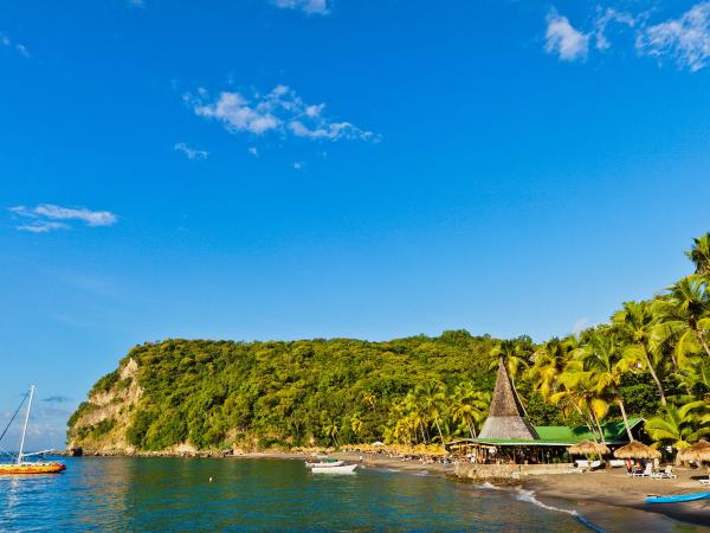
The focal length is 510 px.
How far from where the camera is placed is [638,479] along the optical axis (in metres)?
30.9

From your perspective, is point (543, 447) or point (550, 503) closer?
point (550, 503)

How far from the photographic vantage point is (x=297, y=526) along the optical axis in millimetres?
27234

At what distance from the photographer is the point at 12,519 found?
3506 cm

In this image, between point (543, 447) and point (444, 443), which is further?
point (444, 443)

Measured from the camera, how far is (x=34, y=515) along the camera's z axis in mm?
36156

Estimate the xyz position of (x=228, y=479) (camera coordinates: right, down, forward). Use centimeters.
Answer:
(-1421, 2395, 5738)

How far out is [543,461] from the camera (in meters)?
45.3

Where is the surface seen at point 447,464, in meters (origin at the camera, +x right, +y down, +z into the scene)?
(10.69, 22.81, 58.56)

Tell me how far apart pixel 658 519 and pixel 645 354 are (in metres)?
17.5

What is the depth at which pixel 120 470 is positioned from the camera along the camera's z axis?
77.9 metres

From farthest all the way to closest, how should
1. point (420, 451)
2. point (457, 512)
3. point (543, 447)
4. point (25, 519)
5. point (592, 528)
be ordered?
point (420, 451)
point (543, 447)
point (25, 519)
point (457, 512)
point (592, 528)

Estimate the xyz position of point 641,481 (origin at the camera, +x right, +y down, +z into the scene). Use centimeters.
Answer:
(1687, 1262, 2991)

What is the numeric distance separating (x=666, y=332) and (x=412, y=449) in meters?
48.4

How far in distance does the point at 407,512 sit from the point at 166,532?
13.6 meters

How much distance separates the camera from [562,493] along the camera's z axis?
31969 millimetres

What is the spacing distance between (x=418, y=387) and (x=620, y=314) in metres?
39.6

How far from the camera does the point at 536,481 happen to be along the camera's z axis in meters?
37.7

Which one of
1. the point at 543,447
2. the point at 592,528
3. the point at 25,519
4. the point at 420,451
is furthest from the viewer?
the point at 420,451

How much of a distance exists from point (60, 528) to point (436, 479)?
31.2 metres

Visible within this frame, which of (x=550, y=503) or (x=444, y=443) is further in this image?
(x=444, y=443)

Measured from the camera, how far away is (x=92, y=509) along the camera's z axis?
123ft

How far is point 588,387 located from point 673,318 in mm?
7395
